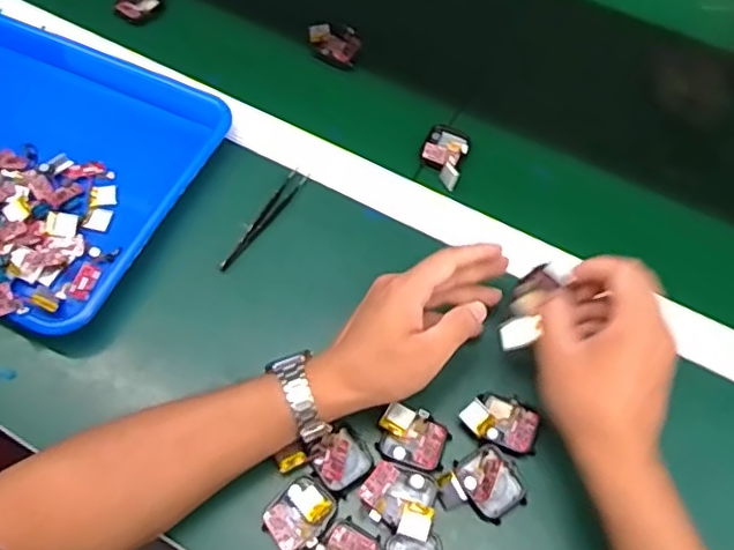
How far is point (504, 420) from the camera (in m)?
0.471
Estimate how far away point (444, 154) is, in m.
0.591
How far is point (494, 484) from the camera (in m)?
0.451
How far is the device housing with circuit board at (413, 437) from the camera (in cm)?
47.1
